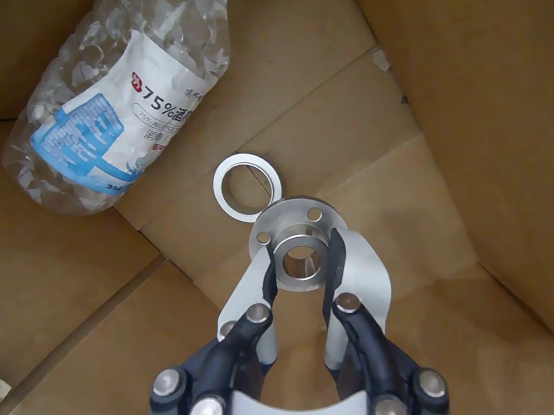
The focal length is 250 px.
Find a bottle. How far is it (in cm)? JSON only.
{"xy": [122, 85], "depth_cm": 11.7}
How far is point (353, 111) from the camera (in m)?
0.159
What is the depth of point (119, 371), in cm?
15.0
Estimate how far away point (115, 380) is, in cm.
14.6
